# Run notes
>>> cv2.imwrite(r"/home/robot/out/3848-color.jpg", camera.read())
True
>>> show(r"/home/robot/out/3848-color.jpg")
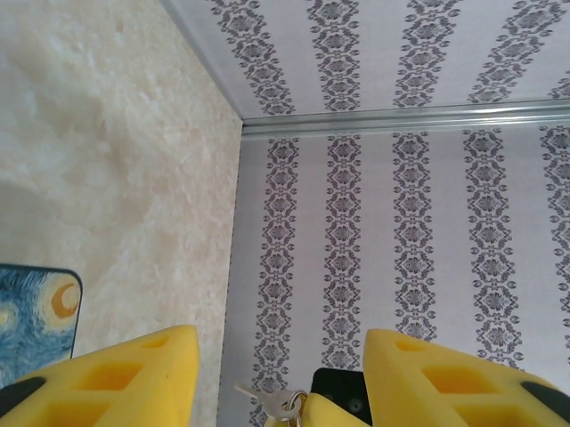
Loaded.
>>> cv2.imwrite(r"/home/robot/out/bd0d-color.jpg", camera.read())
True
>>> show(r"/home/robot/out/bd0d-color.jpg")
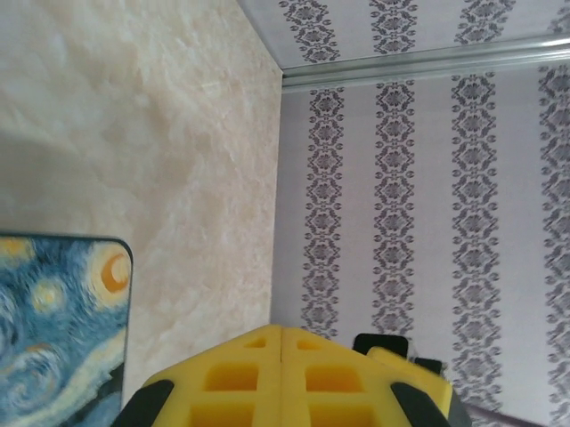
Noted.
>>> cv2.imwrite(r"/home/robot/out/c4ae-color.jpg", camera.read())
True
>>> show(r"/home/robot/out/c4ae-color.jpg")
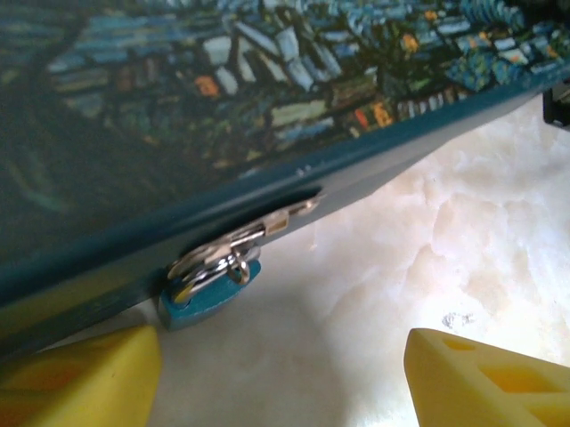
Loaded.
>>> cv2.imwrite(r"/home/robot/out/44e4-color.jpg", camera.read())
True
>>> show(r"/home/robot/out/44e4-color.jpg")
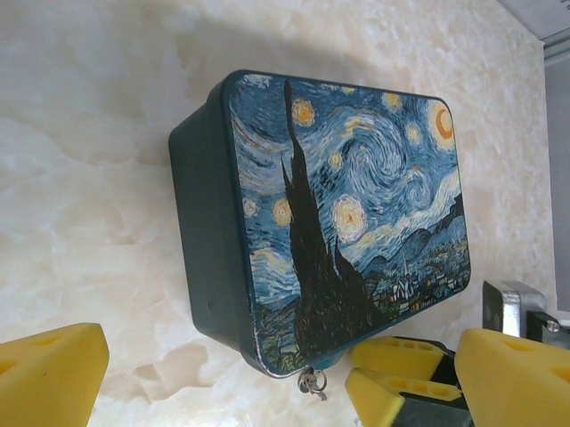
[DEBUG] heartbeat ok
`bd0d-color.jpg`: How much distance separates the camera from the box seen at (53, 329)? 146 millimeters
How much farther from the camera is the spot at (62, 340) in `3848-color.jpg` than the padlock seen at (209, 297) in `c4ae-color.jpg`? 113 millimeters
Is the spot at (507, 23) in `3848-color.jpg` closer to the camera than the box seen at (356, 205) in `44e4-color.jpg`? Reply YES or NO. NO
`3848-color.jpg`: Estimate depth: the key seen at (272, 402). 136 millimeters
